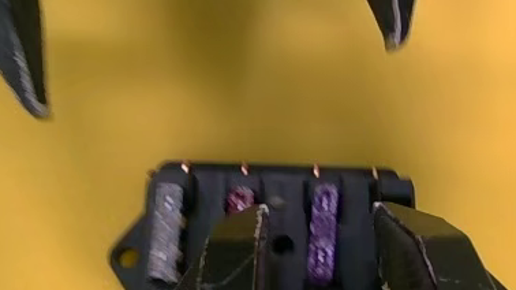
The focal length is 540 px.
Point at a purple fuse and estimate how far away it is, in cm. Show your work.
Location: (321, 244)
Opposite edges: (320, 283), (326, 184)
Size in the image = sqrt((326 - 320)^2 + (283 - 184)^2) = 99 px
Real size: about 2.4 cm
Distance = focal length * real size / size in the image = 540 * 2.4 / 99 = 13.1 cm
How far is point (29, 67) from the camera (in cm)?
10.0
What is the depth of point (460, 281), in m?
0.069
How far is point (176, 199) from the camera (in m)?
0.127
